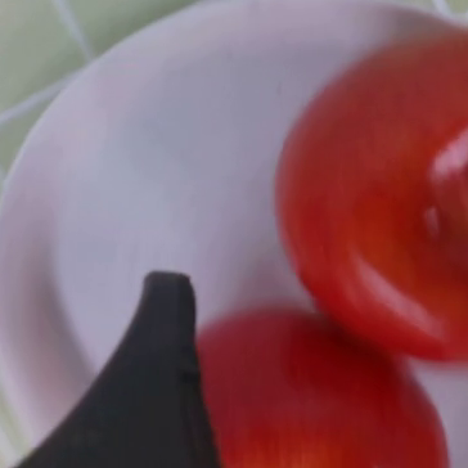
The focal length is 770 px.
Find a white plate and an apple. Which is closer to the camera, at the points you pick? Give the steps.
White plate: at (143, 172), depth ≈ 25.7 cm
Apple: at (414, 169), depth ≈ 16.3 cm
Depths: 16.3 < 25.7
Closer: apple
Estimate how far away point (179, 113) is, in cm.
25.0
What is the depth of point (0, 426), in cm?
29.0
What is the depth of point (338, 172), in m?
0.171
